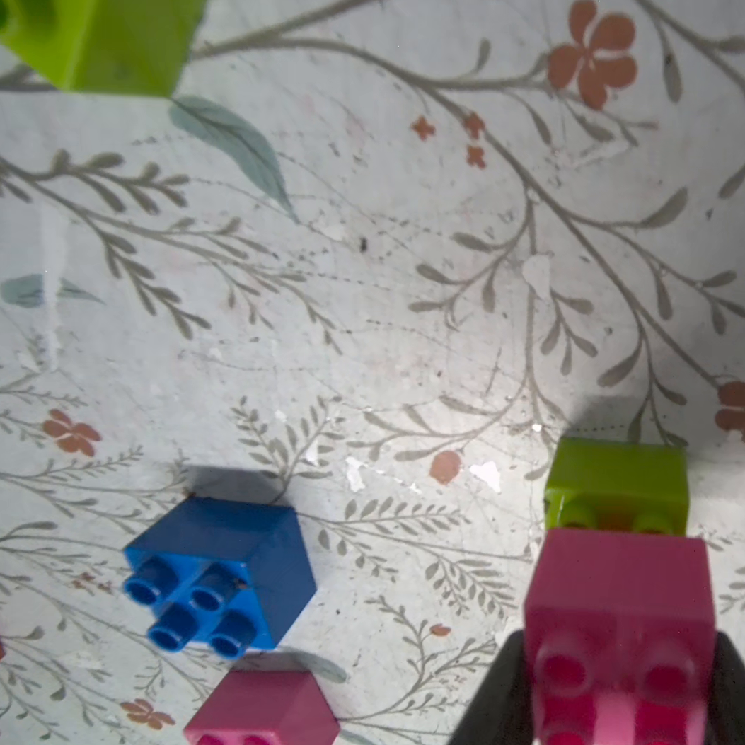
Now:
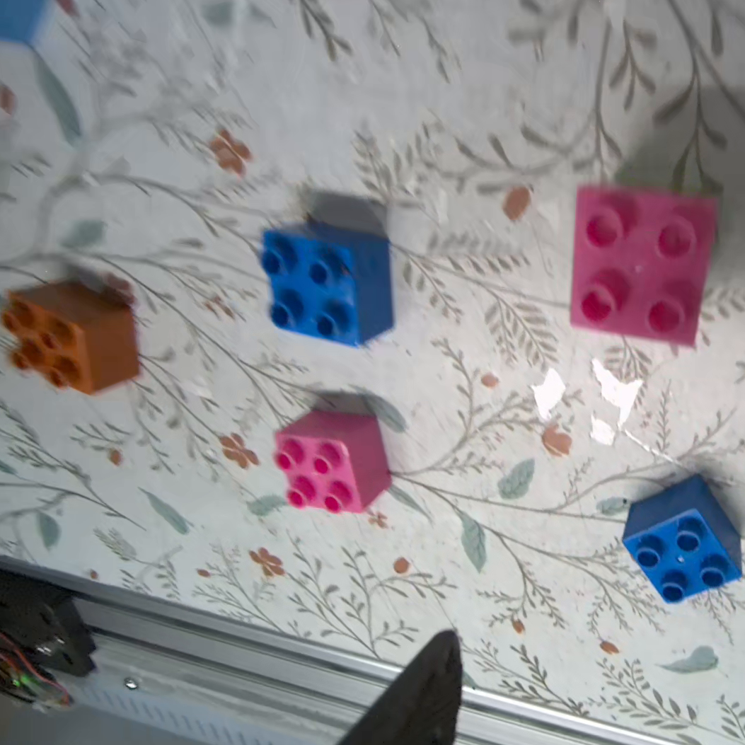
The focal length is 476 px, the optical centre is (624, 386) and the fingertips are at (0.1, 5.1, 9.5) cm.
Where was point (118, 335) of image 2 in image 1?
out of view
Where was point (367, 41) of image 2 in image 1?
[229, 316]
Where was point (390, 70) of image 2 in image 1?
[264, 345]
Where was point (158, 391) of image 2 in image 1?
[31, 667]
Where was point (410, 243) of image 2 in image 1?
[322, 511]
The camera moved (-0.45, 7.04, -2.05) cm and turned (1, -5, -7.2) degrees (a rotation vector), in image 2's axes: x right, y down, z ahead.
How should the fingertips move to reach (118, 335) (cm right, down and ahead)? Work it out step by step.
Match in image 1: out of view, so can't triangulate
Estimated depth: about 19.4 cm
Right of the camera: about -20.7 cm
Down from the camera: about -1.9 cm
Offset = (right, down, depth) - fingertips = (-20.7, -1.9, 19.4) - (0.1, 5.1, 9.5) = (-20.8, -7.0, 9.9) cm
Is that point where the fingertips would close? no
